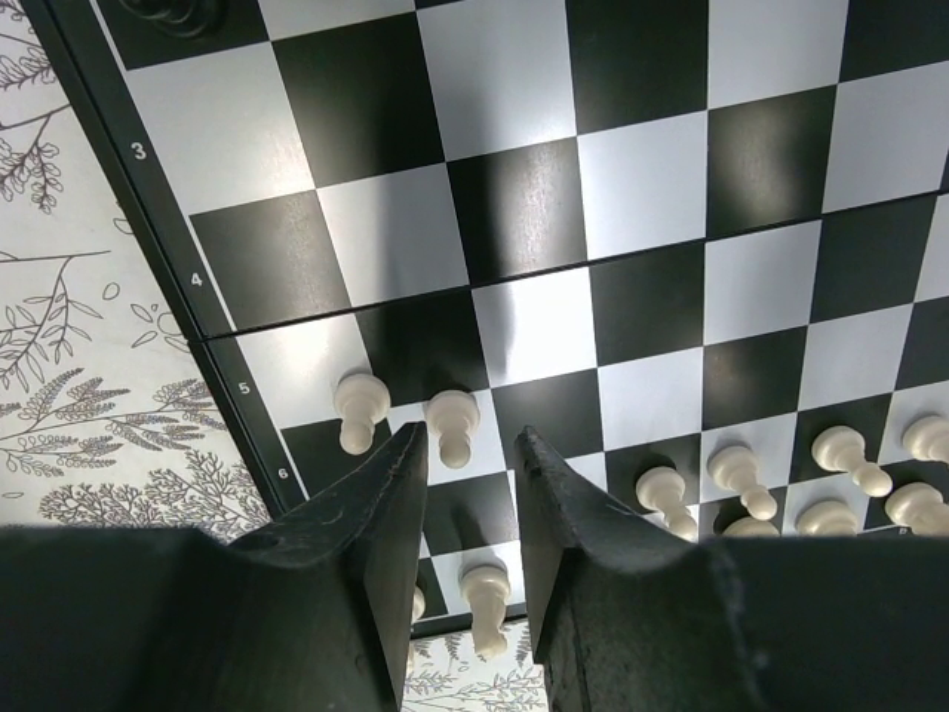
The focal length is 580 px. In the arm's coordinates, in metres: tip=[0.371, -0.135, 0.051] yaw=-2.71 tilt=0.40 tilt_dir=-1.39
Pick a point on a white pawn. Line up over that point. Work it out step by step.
White pawn: pixel (452, 427)
Spot straight below the gripper: (464, 407)
Gap right in the image ≈ -0.003 m
Gap up in the image ≈ -0.005 m
Image right, in the arm's axes = (cos(yaw), sin(yaw)) = (cos(-2.71), sin(-2.71)) = (-0.908, -0.418)
Image up, in the arm's axes = (-sin(yaw), cos(yaw)) = (0.418, -0.908)
Move = gap right × image right + gap up × image up = -0.003 × (-0.908, -0.418) + (-0.005) × (0.418, -0.908) = (0.001, 0.006) m
Target = tip + move = (0.371, -0.135) + (0.001, 0.006) = (0.372, -0.129) m
Length of the move = √(0.001² + 0.006²) = 0.006 m
Already lined up (within 0.02 m)? 0.006 < 0.02, so yes
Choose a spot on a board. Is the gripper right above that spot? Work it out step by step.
Board: pixel (519, 223)
Spot straight below the gripper: (464, 407)
Gap right in the image ≈ 0.014 m
Gap up in the image ≈ 0.050 m
Image right, in the arm's axes = (cos(yaw), sin(yaw)) = (cos(-2.71), sin(-2.71)) = (-0.908, -0.418)
Image up, in the arm's axes = (-sin(yaw), cos(yaw)) = (0.418, -0.908)
Move = gap right × image right + gap up × image up = 0.014 × (-0.908, -0.418) + 0.050 × (0.418, -0.908) = (0.008, -0.051) m
Target = tip + move = (0.371, -0.135) + (0.008, -0.051) = (0.379, -0.186) m
Length of the move = √(0.008² + (-0.051)²) = 0.052 m
Lined up (within 0.02 m)? 0.052 ≥ 0.02, so no
